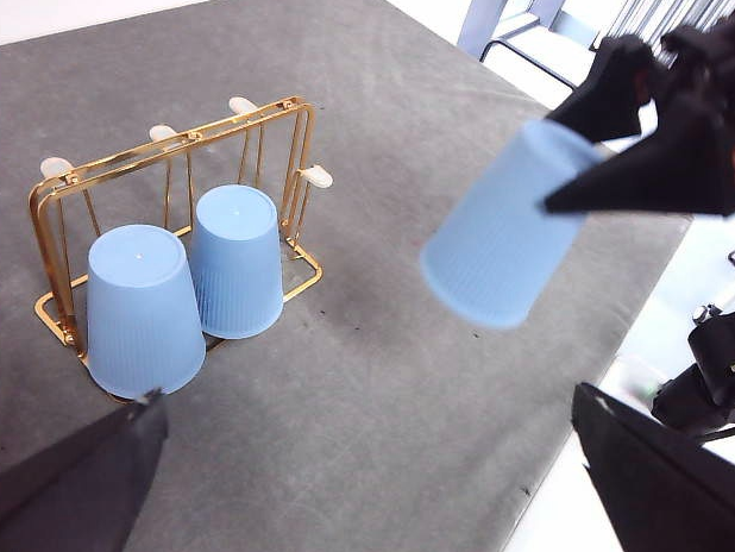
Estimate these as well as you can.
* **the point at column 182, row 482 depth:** 40.8 centimetres
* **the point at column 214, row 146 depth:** 65.3 centimetres
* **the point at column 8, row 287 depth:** 47.0 centimetres
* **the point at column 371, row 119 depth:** 77.9 centimetres
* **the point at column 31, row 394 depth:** 41.9 centimetres
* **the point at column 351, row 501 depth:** 43.1 centimetres
